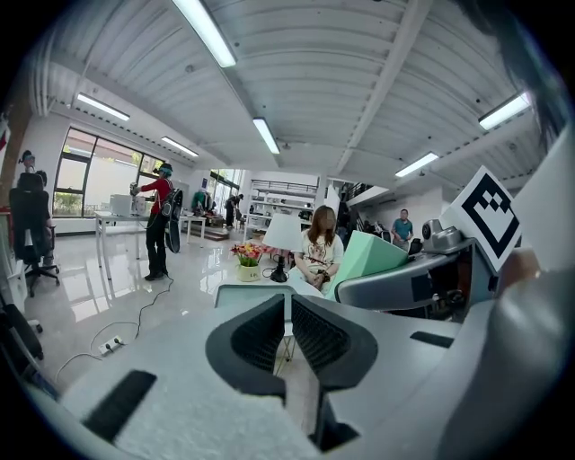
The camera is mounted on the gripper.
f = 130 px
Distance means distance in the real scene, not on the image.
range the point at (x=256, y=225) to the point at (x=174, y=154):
3.97 m
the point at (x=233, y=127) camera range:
2.46 m
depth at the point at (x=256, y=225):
3.91 m
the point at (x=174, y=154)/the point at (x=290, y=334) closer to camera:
the point at (x=290, y=334)
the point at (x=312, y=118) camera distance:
2.02 m
